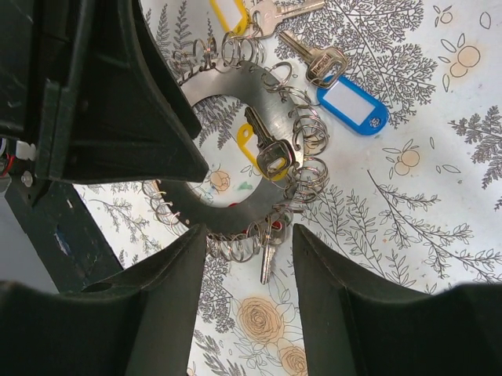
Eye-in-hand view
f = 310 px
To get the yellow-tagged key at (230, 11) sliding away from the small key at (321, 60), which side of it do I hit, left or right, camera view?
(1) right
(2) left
1

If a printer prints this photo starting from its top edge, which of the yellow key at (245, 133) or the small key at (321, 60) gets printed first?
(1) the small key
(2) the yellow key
1

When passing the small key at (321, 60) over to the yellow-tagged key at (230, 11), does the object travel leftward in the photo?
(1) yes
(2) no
1

